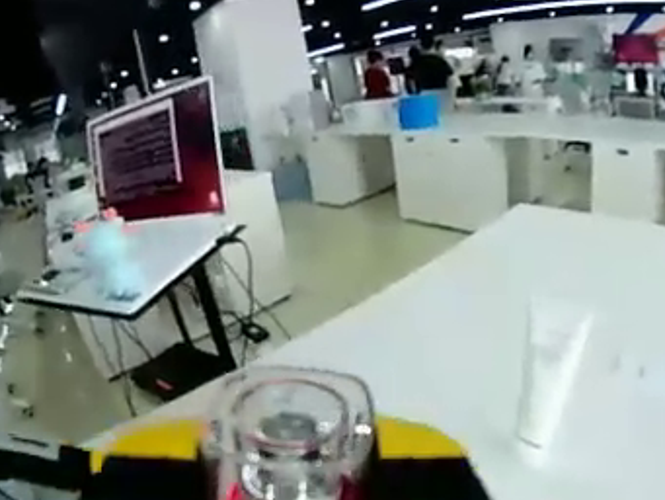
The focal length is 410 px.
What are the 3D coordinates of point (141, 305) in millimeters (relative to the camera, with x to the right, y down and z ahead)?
(-229, 69, 453)

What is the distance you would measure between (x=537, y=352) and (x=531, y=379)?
2.9 cm

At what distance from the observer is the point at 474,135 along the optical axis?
100.46 inches

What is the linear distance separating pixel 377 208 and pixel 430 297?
121.34 inches

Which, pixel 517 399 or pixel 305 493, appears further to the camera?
pixel 517 399

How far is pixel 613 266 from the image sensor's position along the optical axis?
0.662 m

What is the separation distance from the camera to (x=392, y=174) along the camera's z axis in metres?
4.113

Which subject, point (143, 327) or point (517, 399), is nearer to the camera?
point (517, 399)

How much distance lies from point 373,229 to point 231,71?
8.269 feet

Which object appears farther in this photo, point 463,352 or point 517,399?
point 463,352

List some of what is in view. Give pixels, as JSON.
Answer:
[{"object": "clear cap", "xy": [291, 450]}]

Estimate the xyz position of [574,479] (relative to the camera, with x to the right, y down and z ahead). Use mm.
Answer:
(248, 227, 309)

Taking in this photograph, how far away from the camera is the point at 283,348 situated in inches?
24.65

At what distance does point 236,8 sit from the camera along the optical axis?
3.915m

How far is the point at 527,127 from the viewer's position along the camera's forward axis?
2.486 m

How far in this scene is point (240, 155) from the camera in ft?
14.698

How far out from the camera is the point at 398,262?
261.3 cm

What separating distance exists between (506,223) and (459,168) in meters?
1.901
